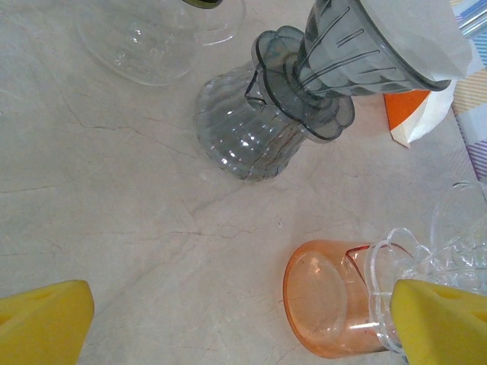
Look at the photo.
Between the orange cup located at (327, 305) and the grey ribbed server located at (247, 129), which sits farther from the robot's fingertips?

orange cup

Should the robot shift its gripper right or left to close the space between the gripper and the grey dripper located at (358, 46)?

right

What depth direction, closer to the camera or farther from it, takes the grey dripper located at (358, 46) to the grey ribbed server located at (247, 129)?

farther

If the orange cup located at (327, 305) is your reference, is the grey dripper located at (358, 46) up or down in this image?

up

